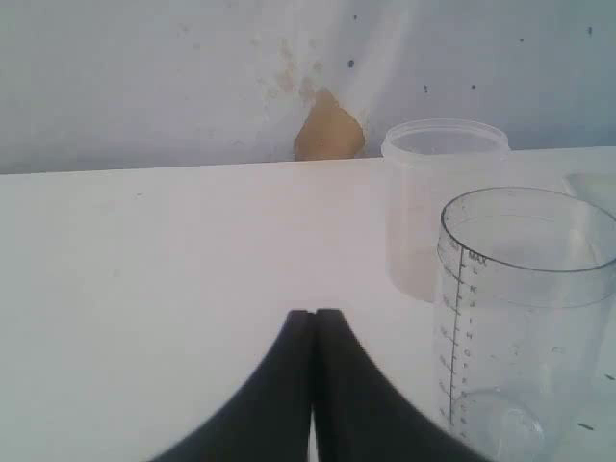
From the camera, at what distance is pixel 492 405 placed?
24.1cm

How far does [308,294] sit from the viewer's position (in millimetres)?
392

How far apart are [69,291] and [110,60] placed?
13.31 inches

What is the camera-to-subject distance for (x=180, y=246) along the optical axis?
0.464 meters

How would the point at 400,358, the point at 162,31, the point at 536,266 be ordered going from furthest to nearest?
the point at 162,31
the point at 400,358
the point at 536,266

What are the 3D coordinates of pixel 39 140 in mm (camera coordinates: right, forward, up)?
(-369, 663, 97)

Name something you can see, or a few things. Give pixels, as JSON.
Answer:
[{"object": "faint frosted cup", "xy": [440, 206]}]

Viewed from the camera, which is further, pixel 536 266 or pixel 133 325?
pixel 133 325

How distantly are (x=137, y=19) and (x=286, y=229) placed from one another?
1.104 ft

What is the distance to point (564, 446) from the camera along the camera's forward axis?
264 millimetres

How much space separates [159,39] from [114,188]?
19.6 centimetres

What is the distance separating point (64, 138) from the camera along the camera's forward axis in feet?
2.175

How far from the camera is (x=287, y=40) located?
2.024ft

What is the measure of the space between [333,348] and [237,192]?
19.08 inches

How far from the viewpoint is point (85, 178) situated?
2.029 ft

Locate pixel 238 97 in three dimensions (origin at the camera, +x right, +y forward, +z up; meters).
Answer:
(-0.093, 0.645, 0.152)

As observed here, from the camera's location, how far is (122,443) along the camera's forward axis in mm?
277
